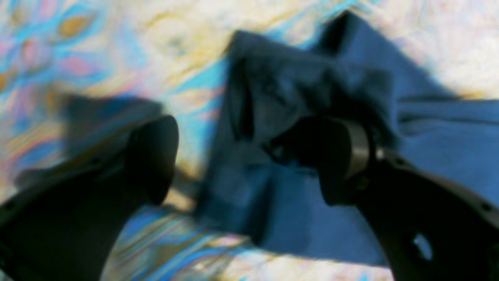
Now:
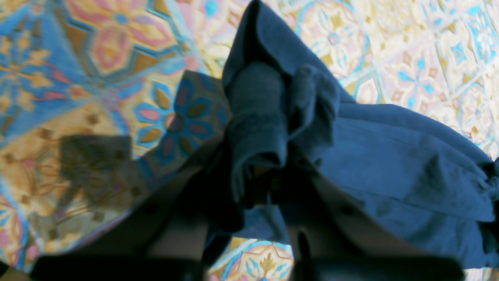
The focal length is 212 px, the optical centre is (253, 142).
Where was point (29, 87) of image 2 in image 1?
out of view
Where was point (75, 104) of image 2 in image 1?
out of view
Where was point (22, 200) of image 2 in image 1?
out of view
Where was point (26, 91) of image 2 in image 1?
out of view
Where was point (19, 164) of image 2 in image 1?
out of view
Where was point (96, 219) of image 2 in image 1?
out of view
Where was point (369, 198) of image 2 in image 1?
hidden
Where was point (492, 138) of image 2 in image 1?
out of view
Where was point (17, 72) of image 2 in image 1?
out of view
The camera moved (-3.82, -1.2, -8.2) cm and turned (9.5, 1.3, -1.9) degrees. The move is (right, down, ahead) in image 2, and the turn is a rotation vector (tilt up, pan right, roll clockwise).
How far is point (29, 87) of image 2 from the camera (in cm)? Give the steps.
Match in image 1: out of view, so can't triangulate
Depth ≈ 15.6 cm
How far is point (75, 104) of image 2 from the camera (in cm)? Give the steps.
Match in image 1: out of view, so can't triangulate
Depth ≈ 16.4 cm
